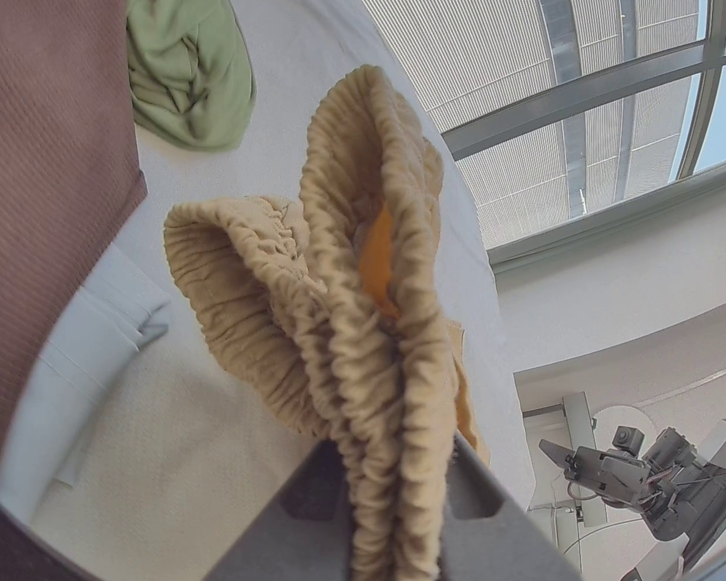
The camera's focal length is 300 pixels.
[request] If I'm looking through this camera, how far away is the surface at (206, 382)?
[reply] roughly 13.9 cm
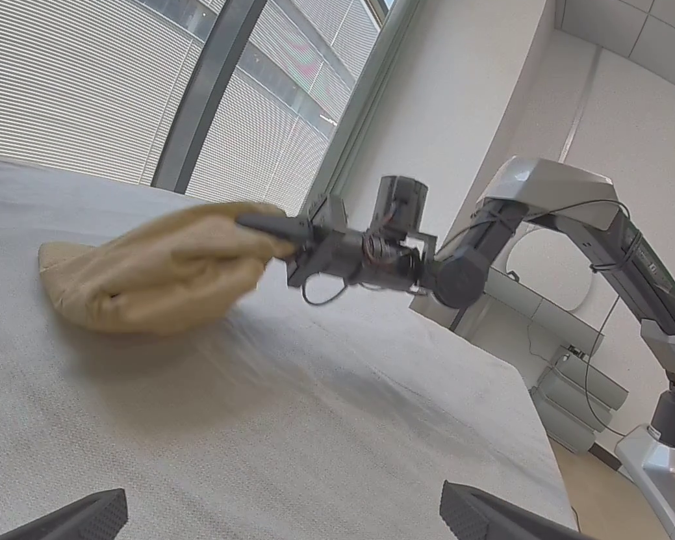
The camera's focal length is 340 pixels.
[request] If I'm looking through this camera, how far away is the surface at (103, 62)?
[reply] roughly 92.8 cm
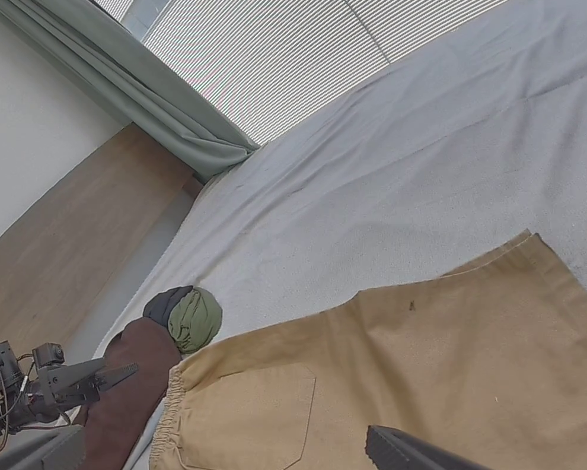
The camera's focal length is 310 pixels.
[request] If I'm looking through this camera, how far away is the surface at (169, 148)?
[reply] roughly 129.5 cm
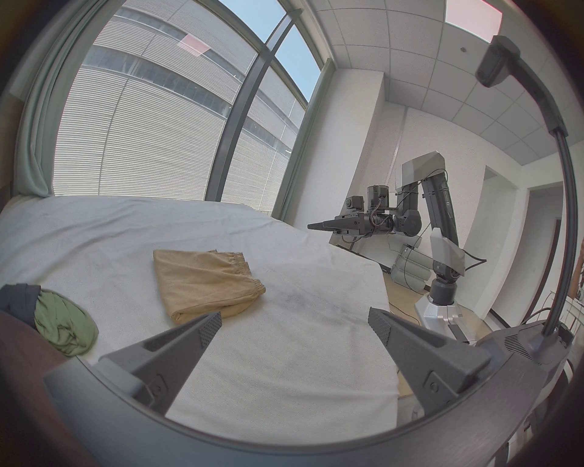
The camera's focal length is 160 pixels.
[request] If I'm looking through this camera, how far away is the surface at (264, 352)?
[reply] roughly 24.8 cm
